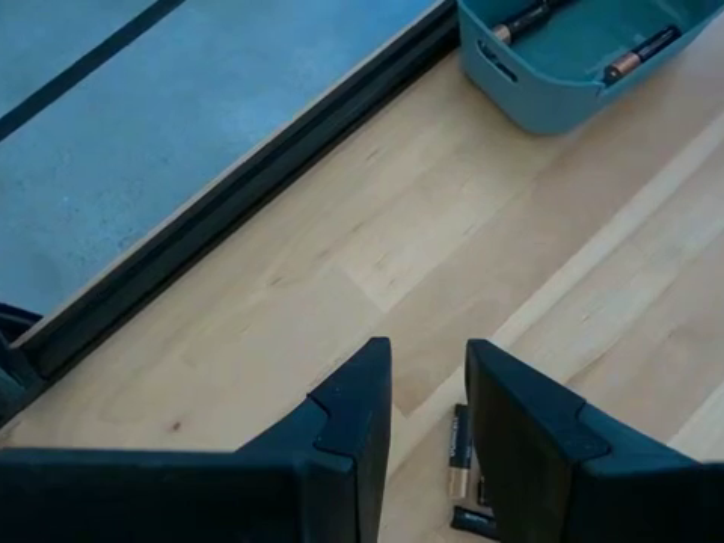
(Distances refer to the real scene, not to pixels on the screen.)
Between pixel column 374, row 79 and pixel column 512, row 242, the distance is 13.0 cm.
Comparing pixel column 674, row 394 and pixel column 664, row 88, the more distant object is pixel column 664, row 88.
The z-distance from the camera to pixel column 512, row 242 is 27.1 cm.
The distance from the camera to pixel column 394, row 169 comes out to 29.3 cm.
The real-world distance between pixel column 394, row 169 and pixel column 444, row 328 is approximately 10.0 cm.
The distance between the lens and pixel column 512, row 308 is 25.9 cm.
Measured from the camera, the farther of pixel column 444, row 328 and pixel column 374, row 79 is pixel column 374, row 79.
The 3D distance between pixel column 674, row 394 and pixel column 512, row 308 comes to 8.8 cm.
